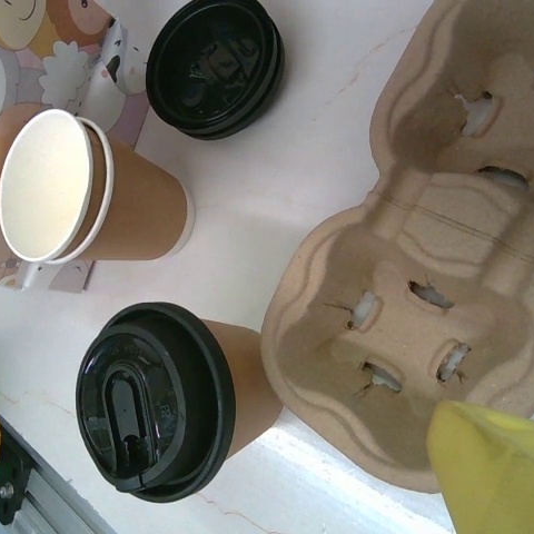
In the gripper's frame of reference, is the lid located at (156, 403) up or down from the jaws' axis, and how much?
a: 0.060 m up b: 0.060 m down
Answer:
b
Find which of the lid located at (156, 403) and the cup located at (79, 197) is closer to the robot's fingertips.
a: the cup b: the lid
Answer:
b
